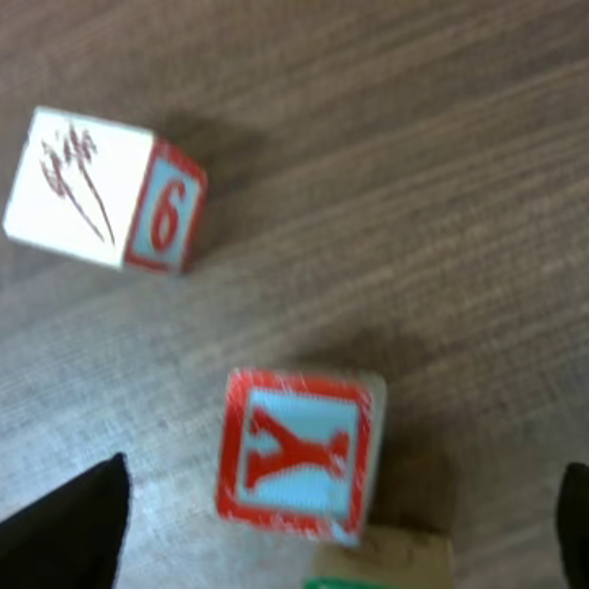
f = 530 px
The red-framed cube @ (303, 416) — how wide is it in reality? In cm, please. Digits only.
3.2

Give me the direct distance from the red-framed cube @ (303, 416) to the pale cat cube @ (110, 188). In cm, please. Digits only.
6.5

